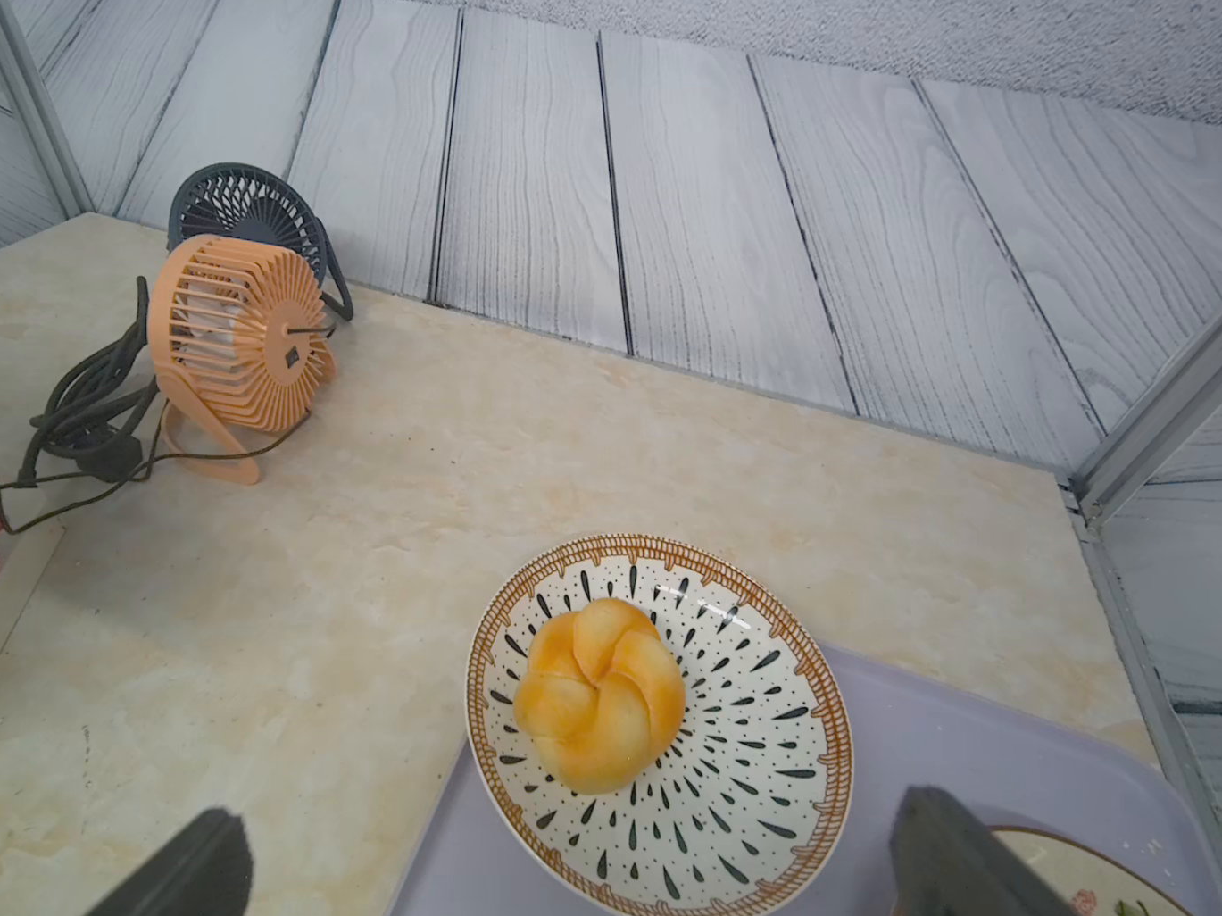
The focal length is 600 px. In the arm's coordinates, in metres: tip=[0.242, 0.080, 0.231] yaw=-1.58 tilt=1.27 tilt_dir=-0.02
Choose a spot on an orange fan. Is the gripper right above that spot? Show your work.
Orange fan: at (239, 339)
Where the gripper would land: below the picture
Error right in the picture ≈ -0.198 m
Error up in the picture ≈ 0.310 m
Picture right, in the arm's axes = (cos(yaw), sin(yaw)) = (cos(-1.58), sin(-1.58)) = (-0.009, -1.000)
Picture up, in the arm's axes = (-sin(yaw), cos(yaw)) = (1.000, -0.009)
Move = error right · picture right + error up · picture up = -0.198 · (-0.009, -1.000) + 0.310 · (1.000, -0.009) = (0.312, 0.195) m
Target = tip + move = (0.242, 0.080) + (0.312, 0.195) = (0.554, 0.275) m
Length of the move = √(0.312² + 0.195²) = 0.368 m
Lined up (within 0.02 m)? 0.368 ≥ 0.02, so no
